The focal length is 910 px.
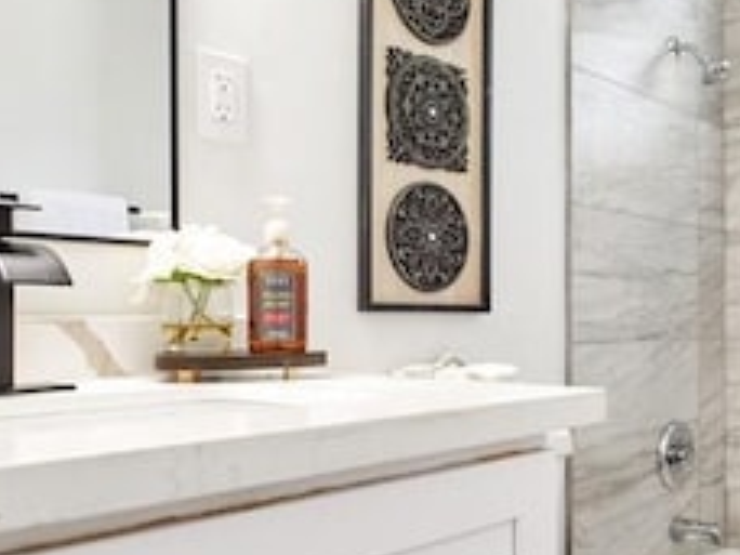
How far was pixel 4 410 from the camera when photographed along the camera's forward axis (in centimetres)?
98

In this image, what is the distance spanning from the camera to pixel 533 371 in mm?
1845

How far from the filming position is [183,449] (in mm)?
591

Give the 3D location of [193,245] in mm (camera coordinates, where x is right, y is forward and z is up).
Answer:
(-200, 1176, 37)

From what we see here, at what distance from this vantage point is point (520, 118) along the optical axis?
6.06 feet

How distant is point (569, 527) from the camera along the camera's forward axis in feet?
6.28

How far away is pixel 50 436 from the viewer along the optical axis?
30.6 inches

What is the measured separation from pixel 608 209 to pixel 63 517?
170cm

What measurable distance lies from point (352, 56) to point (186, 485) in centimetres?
105

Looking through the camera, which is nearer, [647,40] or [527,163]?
[527,163]

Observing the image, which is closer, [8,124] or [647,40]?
[8,124]

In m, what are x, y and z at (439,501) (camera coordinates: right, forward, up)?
(0.06, 0.78, -0.19)

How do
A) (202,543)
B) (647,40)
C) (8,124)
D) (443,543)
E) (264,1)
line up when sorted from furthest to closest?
(647,40), (264,1), (8,124), (443,543), (202,543)

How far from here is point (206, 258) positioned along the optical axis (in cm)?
117

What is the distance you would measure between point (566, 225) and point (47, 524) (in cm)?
154

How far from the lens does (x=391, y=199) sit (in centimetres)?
156

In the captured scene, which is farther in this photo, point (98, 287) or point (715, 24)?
point (715, 24)

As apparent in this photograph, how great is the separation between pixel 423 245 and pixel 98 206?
563mm

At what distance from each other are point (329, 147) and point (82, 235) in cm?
42

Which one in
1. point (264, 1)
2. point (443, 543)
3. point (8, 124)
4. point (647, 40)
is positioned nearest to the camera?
point (443, 543)

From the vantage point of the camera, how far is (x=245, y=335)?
1.29 m

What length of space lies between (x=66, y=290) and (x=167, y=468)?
0.68 metres

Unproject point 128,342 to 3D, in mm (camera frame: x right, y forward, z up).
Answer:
(-289, 1239, -85)
